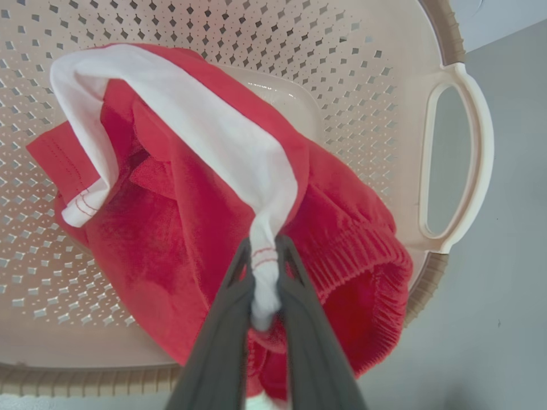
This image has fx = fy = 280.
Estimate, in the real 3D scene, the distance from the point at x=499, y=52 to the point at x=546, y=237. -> 12.2 inches.
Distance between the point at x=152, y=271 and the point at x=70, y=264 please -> 3.1 inches.
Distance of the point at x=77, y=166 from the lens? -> 5.7 inches.
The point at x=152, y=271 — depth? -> 5.5 inches.
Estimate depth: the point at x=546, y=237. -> 17.9 inches.
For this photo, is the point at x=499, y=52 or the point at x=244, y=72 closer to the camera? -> The point at x=244, y=72.
